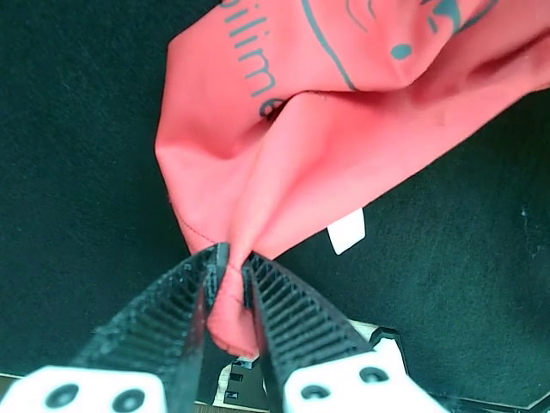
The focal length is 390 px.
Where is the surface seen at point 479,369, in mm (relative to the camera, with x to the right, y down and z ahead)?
(157, 124, 289)

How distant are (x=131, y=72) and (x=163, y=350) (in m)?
0.18

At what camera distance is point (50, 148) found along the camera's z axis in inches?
9.52

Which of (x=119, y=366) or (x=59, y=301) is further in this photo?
(x=59, y=301)

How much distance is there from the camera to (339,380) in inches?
2.99

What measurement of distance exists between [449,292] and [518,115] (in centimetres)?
11.9

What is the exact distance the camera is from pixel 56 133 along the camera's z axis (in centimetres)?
23.9

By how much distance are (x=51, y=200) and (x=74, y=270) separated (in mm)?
50

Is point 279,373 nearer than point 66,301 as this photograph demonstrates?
Yes

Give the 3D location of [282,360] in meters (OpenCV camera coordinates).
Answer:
(0.004, 0.035, 0.085)

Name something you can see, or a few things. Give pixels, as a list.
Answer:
- small white tag (348, 233)
- red shirt (284, 155)

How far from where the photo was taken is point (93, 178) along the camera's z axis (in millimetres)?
247

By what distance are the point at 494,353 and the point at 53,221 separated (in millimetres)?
319

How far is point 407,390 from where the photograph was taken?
7.3 centimetres

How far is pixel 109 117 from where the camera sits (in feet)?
0.77

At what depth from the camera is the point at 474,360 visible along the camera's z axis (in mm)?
285

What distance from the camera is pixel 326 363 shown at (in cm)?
8.1
